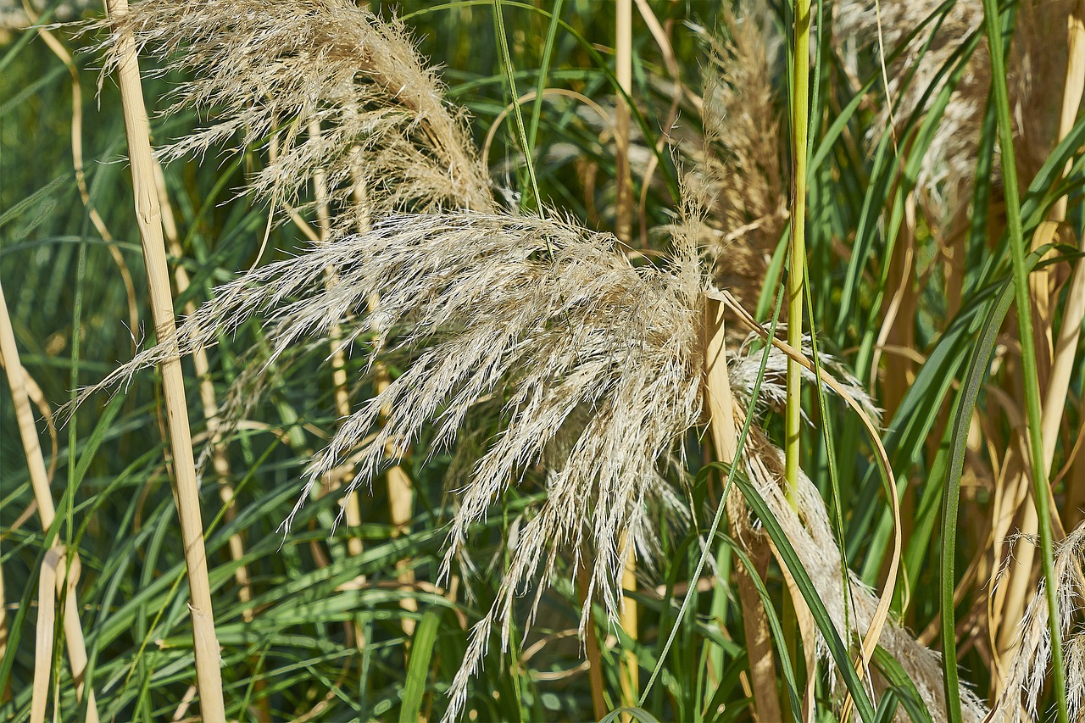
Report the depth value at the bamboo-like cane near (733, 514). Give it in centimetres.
55.8 cm

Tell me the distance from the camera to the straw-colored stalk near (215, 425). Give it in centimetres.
77.6 cm

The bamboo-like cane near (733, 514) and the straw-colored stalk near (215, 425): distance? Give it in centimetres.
42.4 cm

